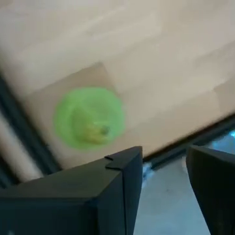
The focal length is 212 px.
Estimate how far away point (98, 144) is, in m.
0.288
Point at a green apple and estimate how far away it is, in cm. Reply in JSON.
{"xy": [89, 117], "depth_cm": 27.8}
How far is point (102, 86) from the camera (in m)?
0.280
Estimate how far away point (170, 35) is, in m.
0.267
